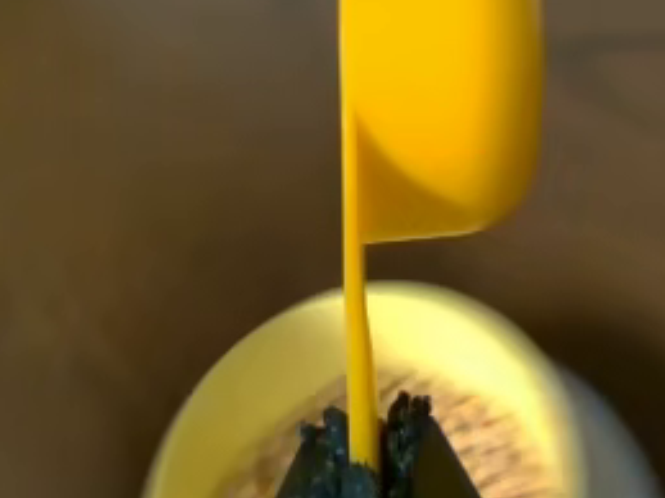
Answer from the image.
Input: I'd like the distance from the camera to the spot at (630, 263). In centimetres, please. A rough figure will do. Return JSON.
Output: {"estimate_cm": 32}
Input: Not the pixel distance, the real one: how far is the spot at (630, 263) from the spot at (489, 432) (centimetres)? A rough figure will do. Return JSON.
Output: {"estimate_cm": 11}
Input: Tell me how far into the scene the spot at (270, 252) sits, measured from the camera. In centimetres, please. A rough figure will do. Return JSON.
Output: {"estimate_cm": 39}
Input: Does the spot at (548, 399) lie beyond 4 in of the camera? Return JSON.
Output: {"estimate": true}
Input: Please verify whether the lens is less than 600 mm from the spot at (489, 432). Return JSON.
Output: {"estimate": true}
